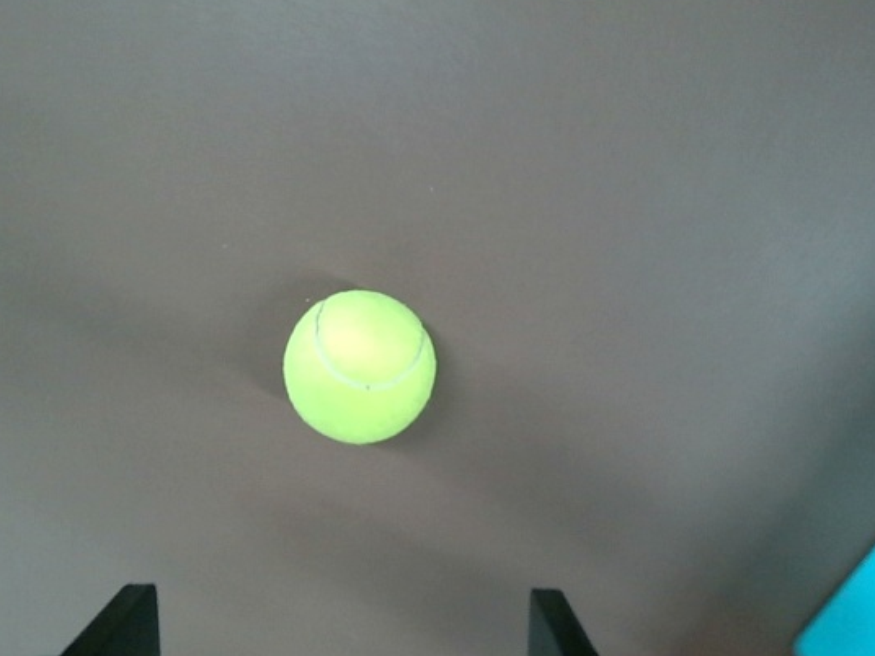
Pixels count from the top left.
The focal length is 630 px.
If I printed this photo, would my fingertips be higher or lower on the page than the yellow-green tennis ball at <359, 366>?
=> lower
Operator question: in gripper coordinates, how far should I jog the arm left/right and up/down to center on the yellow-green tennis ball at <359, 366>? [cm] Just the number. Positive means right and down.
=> -0.1, -5.1
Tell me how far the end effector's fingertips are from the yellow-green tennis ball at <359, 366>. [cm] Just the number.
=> 11.8
